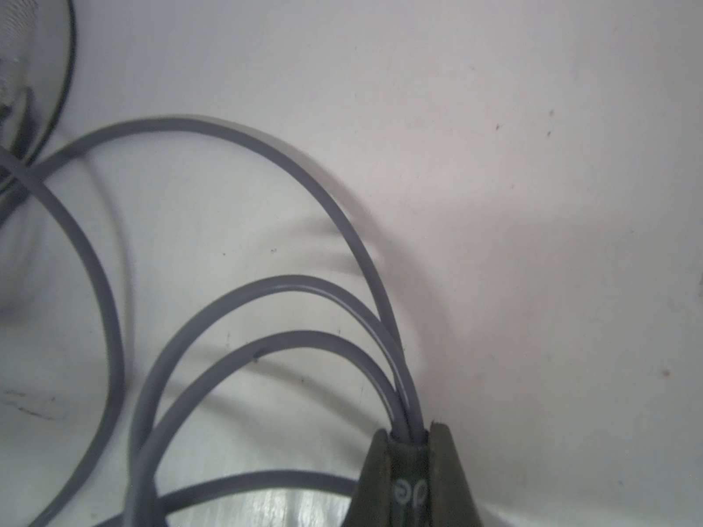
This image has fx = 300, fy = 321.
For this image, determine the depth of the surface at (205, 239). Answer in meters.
About 0.132 meters
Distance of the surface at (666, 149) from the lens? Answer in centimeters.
About 9.2 centimeters
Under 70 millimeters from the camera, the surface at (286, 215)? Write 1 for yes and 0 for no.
0
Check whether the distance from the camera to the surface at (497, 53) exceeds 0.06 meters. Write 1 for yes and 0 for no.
1
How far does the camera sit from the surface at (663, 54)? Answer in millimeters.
About 97 millimeters
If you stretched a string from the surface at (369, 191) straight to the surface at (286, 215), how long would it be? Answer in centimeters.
About 3.5 centimeters
